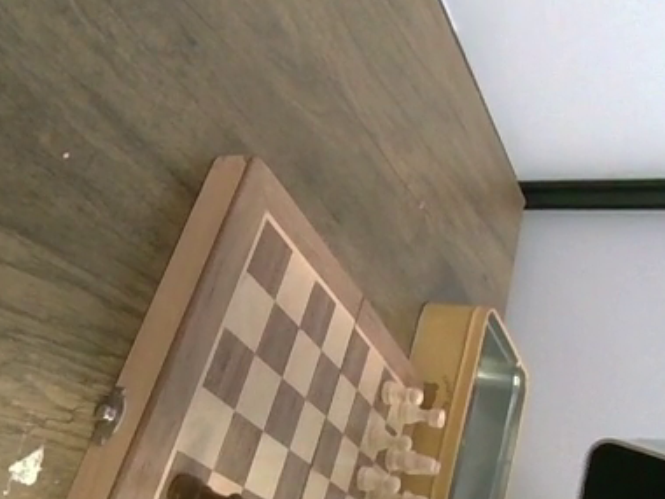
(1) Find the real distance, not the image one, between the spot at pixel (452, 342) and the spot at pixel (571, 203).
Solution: 16.7 inches
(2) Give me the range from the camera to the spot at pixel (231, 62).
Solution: 14.3 inches
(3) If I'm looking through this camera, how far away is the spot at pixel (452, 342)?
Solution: 22.7 inches
